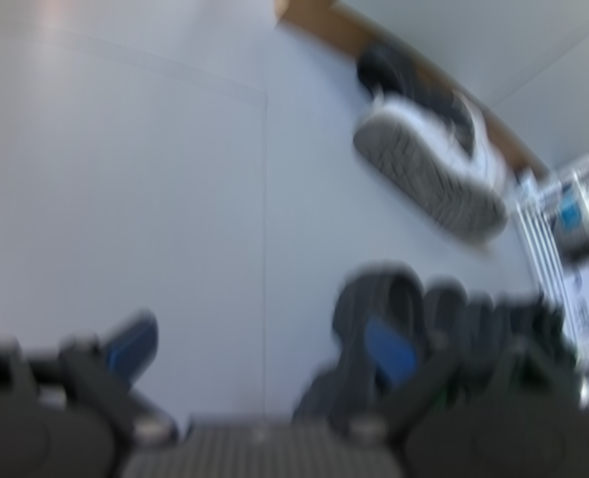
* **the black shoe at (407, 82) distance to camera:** 21.5 inches.
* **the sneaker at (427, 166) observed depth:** 19.4 inches.
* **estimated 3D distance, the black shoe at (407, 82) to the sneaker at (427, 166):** 6.4 inches.
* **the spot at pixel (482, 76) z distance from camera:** 25.3 inches.
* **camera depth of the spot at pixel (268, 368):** 12.9 inches.
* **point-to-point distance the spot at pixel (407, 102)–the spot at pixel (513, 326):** 15.9 inches.
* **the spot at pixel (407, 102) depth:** 21.1 inches.
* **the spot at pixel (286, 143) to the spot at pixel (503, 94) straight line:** 22.7 inches.
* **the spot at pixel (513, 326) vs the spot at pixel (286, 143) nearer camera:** The spot at pixel (286, 143).
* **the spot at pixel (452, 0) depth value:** 19.3 inches.
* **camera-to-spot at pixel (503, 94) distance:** 26.9 inches.
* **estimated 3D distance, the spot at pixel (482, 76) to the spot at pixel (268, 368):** 27.5 inches.
